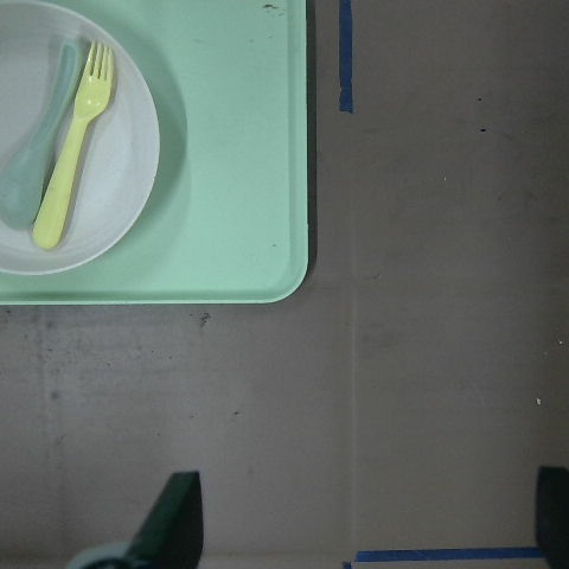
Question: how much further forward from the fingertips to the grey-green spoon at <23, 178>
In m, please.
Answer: 0.275

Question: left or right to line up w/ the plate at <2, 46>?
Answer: left

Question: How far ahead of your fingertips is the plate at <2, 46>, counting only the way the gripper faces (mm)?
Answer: 274

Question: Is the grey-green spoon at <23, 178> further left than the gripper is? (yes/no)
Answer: yes

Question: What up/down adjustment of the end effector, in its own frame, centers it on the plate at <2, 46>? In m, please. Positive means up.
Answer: 0.214

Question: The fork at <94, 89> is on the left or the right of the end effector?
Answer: left

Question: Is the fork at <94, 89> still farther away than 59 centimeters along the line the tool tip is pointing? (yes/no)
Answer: no

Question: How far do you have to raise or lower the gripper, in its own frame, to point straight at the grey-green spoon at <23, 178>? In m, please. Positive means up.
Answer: 0.115

